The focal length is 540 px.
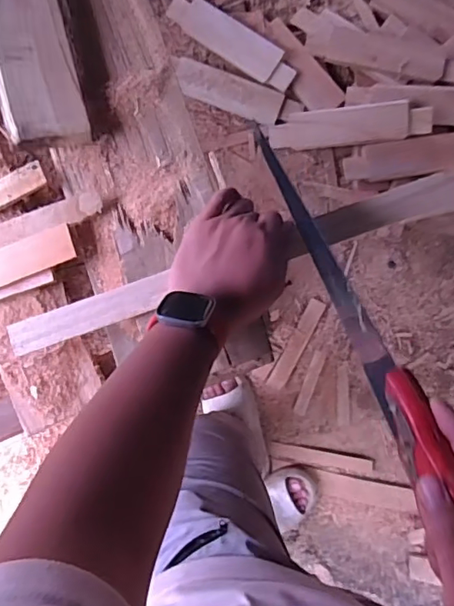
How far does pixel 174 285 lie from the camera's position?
50.7 centimetres

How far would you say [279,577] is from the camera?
0.520 metres

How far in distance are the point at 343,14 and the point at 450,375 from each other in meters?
0.867

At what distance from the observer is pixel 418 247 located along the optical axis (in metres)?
1.221

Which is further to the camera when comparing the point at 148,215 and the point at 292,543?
the point at 292,543

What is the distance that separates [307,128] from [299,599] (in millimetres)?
1019

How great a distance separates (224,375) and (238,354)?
3.3cm

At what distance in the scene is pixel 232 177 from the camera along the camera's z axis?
1.270 meters

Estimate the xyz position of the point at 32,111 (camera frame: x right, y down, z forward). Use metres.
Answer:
(-0.194, -0.191, 0.541)

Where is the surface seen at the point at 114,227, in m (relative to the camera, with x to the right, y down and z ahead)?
(-0.115, -0.077, 0.553)

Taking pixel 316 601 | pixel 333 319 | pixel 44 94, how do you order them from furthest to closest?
pixel 333 319 → pixel 44 94 → pixel 316 601

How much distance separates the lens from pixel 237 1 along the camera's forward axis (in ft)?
4.249

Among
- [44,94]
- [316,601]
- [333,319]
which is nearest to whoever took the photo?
[316,601]

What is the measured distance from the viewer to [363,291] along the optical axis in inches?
49.91

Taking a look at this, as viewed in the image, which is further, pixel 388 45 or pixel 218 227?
pixel 388 45

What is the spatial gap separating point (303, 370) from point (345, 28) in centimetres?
78.7

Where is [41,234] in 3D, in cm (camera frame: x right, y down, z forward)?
(-18.7, -6.9, 54.2)

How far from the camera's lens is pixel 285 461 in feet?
4.148

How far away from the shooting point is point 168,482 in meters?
0.361

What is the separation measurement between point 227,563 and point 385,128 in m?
0.996

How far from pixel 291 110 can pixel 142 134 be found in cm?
75.5

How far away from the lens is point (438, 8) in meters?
1.253

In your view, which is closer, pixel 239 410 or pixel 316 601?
pixel 316 601
